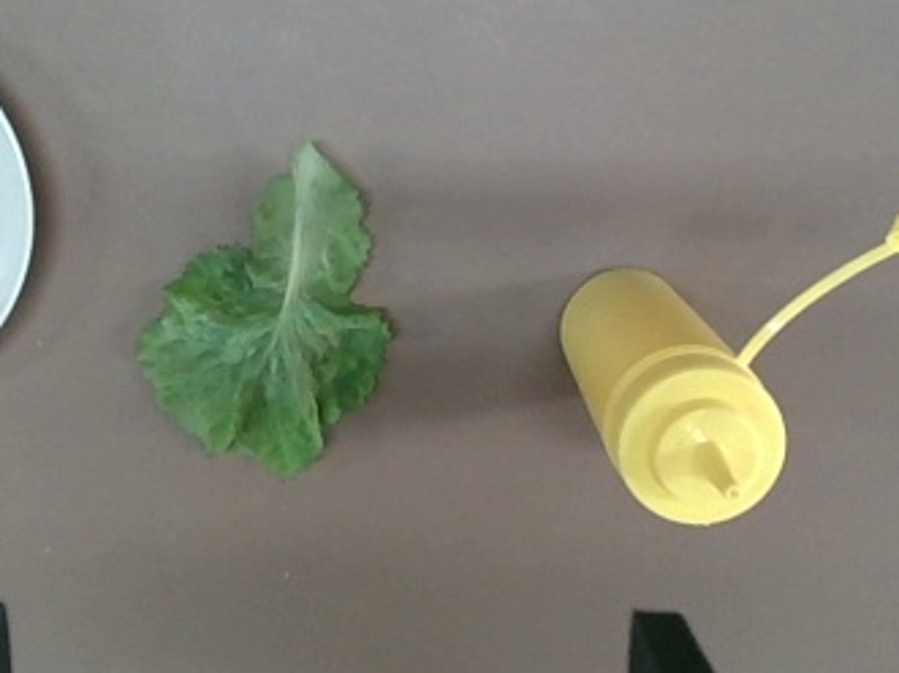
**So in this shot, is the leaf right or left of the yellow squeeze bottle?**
left

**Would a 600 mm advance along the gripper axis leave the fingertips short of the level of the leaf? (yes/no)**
no

